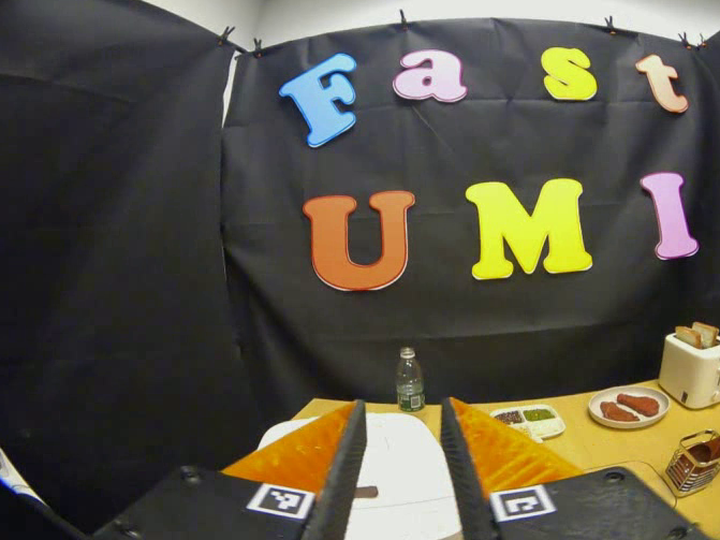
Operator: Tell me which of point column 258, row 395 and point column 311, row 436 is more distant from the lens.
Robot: point column 258, row 395
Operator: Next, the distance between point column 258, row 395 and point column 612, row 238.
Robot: 113.8 centimeters
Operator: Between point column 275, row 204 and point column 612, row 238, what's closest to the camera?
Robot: point column 612, row 238
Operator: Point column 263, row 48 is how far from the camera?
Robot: 92.5 centimeters
